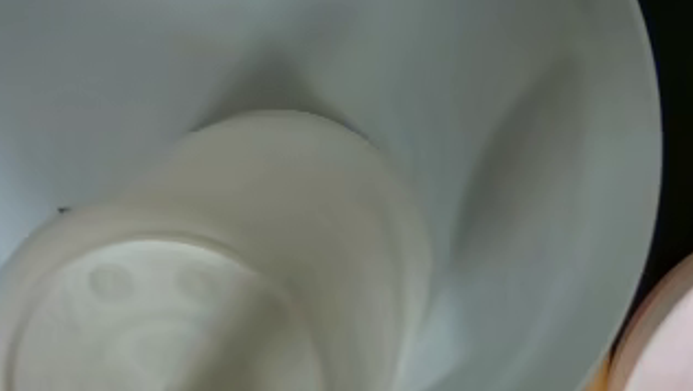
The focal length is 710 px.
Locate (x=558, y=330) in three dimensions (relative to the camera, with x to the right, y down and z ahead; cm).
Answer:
(5.3, 3.4, 17.3)

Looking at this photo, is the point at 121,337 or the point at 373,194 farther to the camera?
the point at 373,194

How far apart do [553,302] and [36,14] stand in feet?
0.473

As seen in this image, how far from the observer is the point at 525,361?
17.7 centimetres

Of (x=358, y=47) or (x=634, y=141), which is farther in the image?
(x=358, y=47)

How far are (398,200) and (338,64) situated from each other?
1.44 inches

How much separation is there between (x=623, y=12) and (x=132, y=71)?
0.118m

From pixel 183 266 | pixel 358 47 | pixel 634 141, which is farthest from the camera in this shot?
pixel 358 47

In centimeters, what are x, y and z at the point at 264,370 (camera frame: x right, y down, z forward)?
(-1.2, 2.6, 10.8)

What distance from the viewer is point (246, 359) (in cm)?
10.8

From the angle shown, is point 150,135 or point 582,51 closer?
point 582,51

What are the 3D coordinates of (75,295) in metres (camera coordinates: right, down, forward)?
(-0.039, 0.015, 0.111)

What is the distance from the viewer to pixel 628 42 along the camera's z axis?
0.513 feet

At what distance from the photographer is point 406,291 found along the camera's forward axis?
0.170 meters

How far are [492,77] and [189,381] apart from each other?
0.105 metres

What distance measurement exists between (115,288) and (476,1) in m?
0.109

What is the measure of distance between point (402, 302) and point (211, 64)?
0.075 meters

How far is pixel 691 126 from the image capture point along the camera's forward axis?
172 mm

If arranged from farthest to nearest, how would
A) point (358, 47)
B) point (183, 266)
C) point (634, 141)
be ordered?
point (358, 47) → point (634, 141) → point (183, 266)

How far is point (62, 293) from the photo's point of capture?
0.364 feet

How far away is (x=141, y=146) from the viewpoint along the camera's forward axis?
0.188 metres

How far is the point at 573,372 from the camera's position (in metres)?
0.169

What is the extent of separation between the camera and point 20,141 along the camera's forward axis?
0.189 metres
